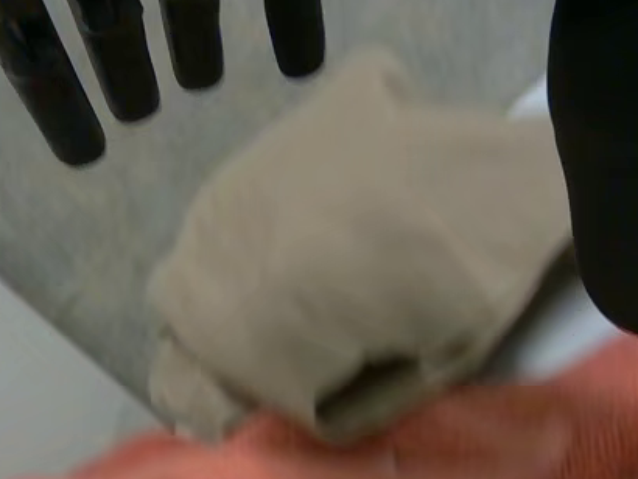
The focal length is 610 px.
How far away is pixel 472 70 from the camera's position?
0.530 metres

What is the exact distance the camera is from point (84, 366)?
0.502 meters

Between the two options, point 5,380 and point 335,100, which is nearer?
point 335,100

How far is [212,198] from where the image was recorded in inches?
14.06

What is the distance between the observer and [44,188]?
0.495 metres

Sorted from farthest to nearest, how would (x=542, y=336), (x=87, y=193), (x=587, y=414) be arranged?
(x=87, y=193) > (x=542, y=336) > (x=587, y=414)

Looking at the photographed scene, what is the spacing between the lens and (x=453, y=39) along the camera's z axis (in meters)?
0.523

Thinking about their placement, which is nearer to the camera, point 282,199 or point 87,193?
point 282,199

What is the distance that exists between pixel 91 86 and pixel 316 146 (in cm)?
26.2

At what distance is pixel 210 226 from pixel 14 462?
7.85 inches

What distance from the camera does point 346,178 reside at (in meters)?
0.290

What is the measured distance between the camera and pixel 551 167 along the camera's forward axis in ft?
0.829

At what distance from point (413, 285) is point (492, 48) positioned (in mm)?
346

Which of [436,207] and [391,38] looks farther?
[391,38]

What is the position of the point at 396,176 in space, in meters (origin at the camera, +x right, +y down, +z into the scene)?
(0.034, -0.028, 0.277)

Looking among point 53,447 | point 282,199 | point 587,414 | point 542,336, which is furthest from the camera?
point 53,447

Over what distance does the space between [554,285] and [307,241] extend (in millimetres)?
111

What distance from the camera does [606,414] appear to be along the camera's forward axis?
171mm

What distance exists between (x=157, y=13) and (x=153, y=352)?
0.934ft

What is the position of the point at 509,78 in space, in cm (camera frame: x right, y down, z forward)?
(16.4, -13.9, 53.6)

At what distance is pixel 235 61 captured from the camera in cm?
49.9

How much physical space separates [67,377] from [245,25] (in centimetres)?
31.4

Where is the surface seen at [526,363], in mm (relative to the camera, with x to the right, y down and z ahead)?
(82, 49, 242)
